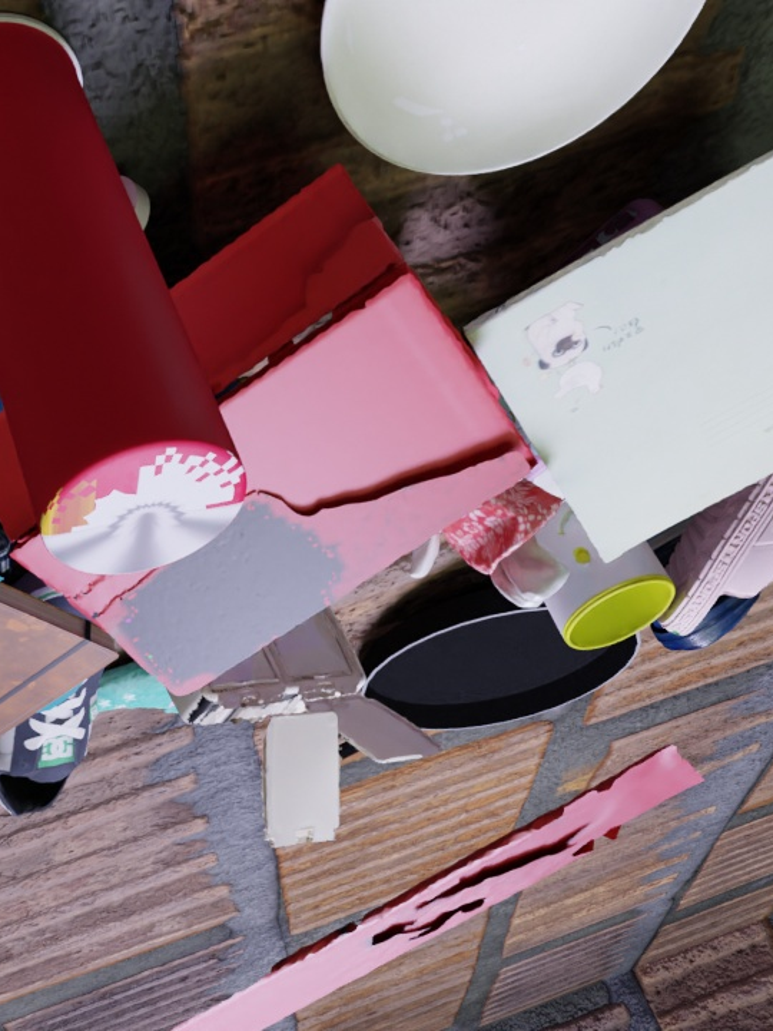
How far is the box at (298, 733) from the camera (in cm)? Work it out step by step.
Edge pixels: (217, 676), (331, 840)
Physical span ≈ 12.7 cm
Span in pixels = √((331 − 217)² + (840 − 676)²) = 200 px
Focal length ≈ 1310 px
Depth = focal length × physical span ÷ span in pixels = 1310 × 12.7 ÷ 200 = 83.2 cm
